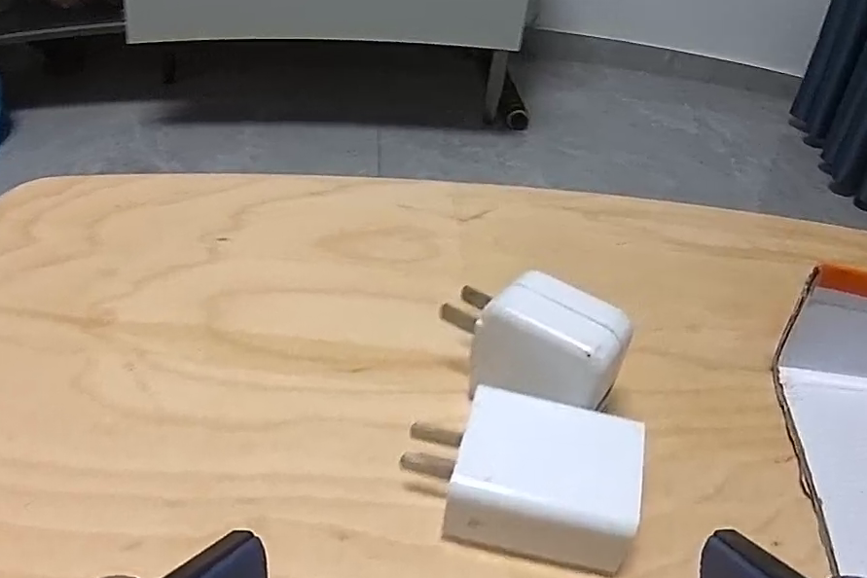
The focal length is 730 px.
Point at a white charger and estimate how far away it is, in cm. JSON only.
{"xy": [540, 480], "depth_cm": 18.9}
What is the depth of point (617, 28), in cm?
148.7
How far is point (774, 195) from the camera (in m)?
1.248
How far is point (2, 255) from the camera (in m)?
0.263
